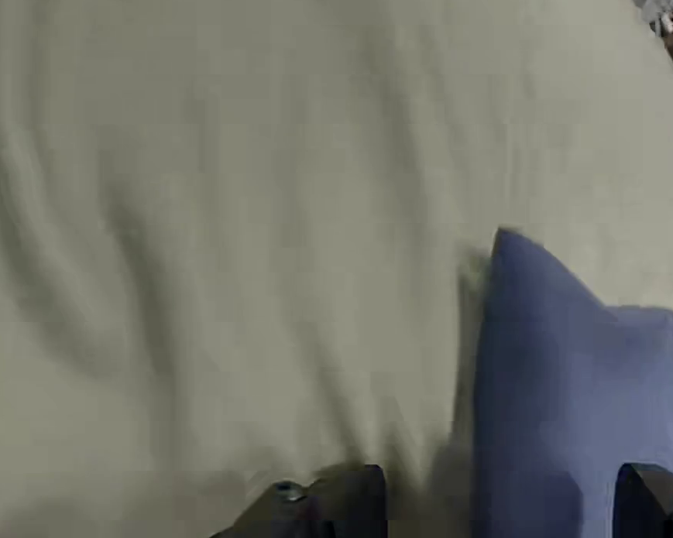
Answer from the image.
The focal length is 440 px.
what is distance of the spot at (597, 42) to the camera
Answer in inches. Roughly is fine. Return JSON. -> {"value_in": 13}
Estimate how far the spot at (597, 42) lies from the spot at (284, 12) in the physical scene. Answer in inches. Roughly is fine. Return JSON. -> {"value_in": 14}
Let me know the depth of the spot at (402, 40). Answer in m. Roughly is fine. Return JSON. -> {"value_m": 0.15}
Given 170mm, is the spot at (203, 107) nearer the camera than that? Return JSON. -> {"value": true}
